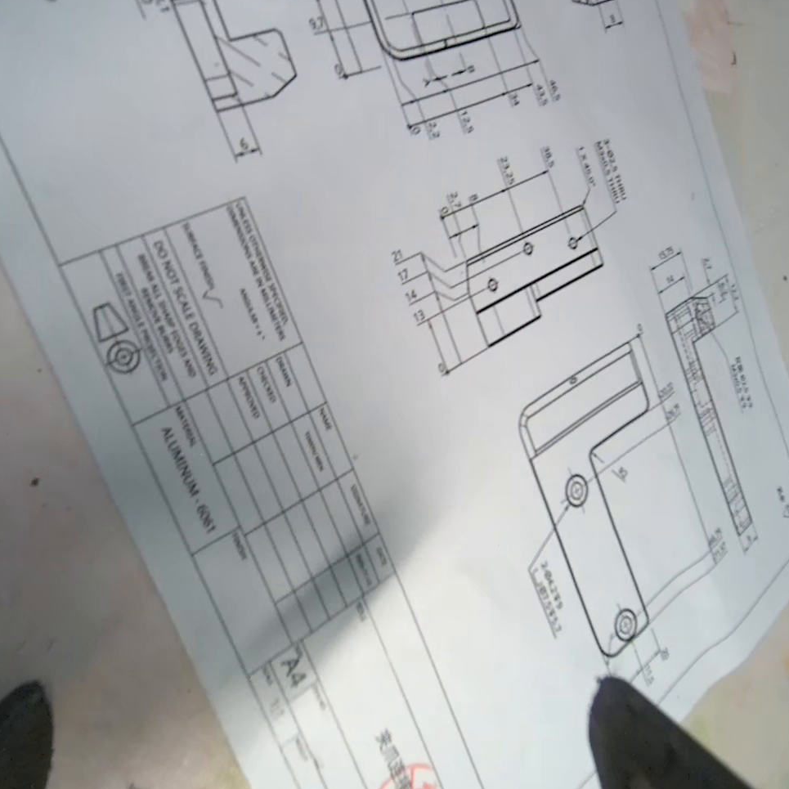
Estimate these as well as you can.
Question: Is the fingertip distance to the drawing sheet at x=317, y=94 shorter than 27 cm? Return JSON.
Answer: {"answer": true}

